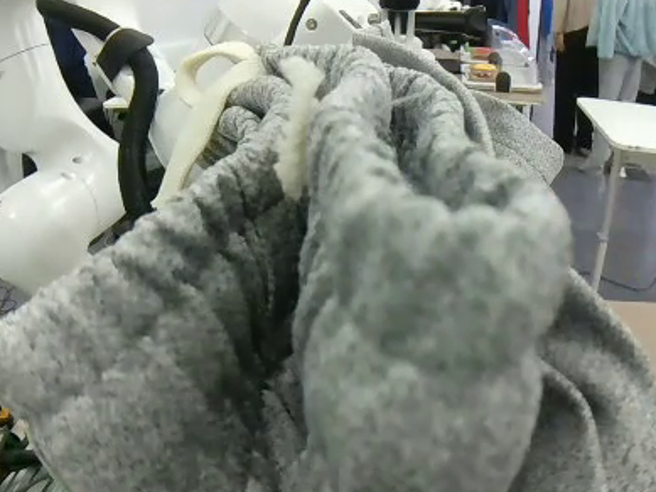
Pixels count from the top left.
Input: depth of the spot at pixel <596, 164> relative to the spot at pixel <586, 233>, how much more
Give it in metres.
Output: 0.95
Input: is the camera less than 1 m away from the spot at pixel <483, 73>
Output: nope
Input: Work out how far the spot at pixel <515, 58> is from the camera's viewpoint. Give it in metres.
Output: 2.26
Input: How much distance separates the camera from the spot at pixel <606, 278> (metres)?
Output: 2.65
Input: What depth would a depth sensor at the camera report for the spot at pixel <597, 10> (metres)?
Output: 3.36
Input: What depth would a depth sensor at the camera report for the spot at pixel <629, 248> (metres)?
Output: 2.93
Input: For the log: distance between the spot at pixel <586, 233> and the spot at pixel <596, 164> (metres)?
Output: 1.19
